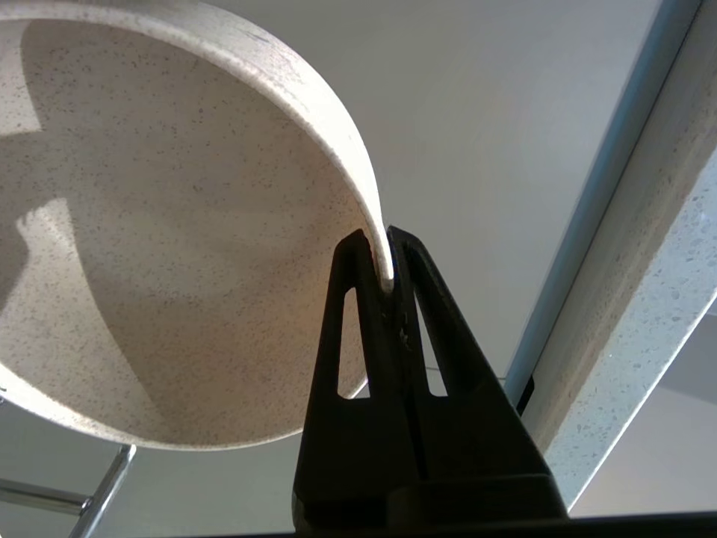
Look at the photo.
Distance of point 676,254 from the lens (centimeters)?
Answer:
22.9 cm
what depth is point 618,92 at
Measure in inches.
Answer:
8.8 in
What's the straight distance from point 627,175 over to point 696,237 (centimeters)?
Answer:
4.4 cm
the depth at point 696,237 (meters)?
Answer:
0.224 m
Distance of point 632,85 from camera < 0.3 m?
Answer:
Yes
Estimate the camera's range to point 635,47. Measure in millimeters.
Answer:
213 mm
